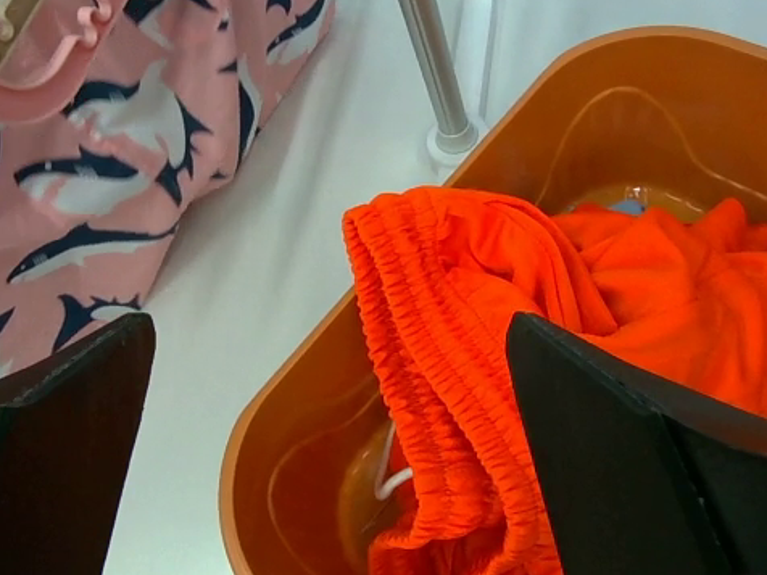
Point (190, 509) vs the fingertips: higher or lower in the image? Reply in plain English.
In the image, point (190, 509) appears lower than the fingertips.

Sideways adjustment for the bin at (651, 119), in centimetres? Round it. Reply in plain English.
Measured left/right from the fingertips, the bin at (651, 119) sits 21 centimetres right.

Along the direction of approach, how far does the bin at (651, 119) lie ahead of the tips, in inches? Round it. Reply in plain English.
In the pointing direction, the distance still to close between the jaws and the bin at (651, 119) is 10 inches.

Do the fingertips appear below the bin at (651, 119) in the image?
Yes.

